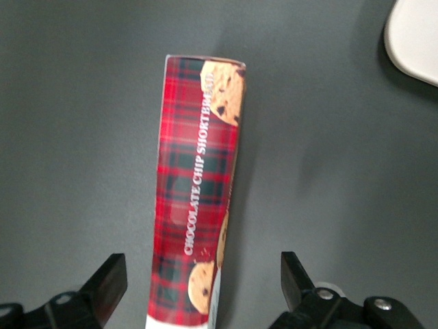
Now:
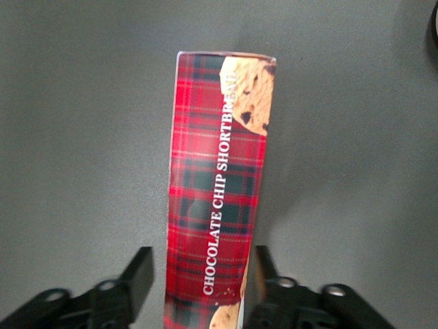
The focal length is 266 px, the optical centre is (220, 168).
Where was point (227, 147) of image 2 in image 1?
[205, 134]
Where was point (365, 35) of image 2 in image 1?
[328, 44]
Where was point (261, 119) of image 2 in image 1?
[233, 112]
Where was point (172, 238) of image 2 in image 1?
[159, 209]
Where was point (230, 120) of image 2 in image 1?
[208, 112]
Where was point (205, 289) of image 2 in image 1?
[186, 250]
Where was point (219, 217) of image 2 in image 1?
[198, 191]
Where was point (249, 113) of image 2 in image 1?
[223, 107]
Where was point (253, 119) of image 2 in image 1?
[226, 112]
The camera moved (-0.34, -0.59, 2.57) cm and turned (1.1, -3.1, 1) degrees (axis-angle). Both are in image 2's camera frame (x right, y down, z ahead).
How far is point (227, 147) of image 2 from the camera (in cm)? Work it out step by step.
Match in image 1: (205, 134)
Lens distortion: small
Without the rotation = (205, 134) rotated by (-1.1, 3.1, -1) degrees = (219, 139)
Parallax in x = 219 - 227 = -8 px, too small to triangulate
Depth by eye ≈ 10.9 cm
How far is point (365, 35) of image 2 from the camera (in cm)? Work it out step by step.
Match in image 1: (328, 44)
Lens distortion: small
Without the rotation = (328, 44) rotated by (-1.1, 3.1, -1) degrees = (342, 45)
Parallax in x = 342 - 365 = -23 px
Pixels from centre = 342 - 220 = 122 px
Depth = (focal length * move right - pixels from centre * move ahead) / parallax = (266 * (-0.34) - 122 * 2.57) / (-23) = (-90.44 - 313.54) / (-23) = -403.98 / (-23) = 17.6 cm
